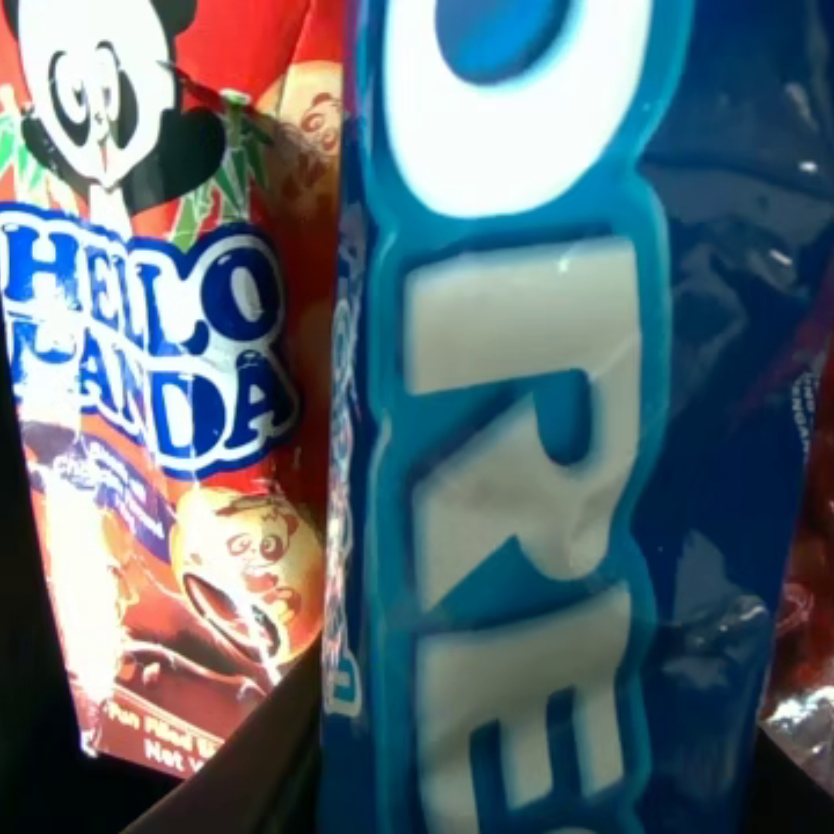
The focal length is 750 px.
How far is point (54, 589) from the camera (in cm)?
10.4
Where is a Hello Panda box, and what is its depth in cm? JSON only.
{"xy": [158, 103], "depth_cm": 7.4}
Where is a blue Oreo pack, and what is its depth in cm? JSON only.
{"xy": [605, 149], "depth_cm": 5.3}
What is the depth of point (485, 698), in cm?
5.7
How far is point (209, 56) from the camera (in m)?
0.074
